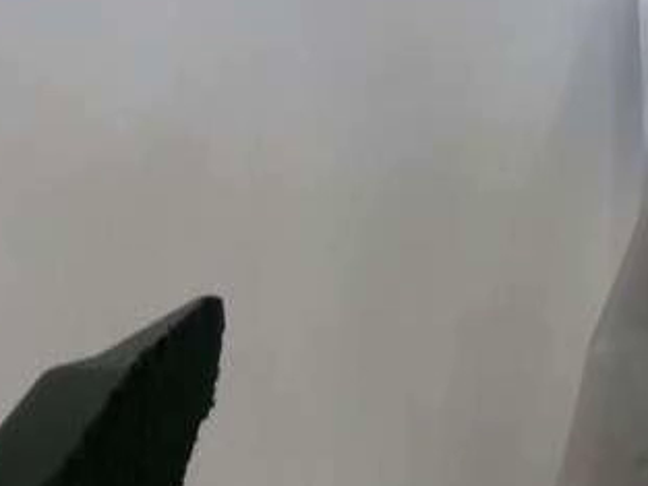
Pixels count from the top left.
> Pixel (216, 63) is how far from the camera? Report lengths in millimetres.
roughly 516 mm
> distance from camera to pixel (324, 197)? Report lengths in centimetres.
roughly 51.9 cm
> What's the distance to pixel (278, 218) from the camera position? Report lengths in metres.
roughly 0.531 m
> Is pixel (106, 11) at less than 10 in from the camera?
nope
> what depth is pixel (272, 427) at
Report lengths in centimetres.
roughly 57.2 cm
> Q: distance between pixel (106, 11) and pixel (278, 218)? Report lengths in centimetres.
roughly 16.3 cm
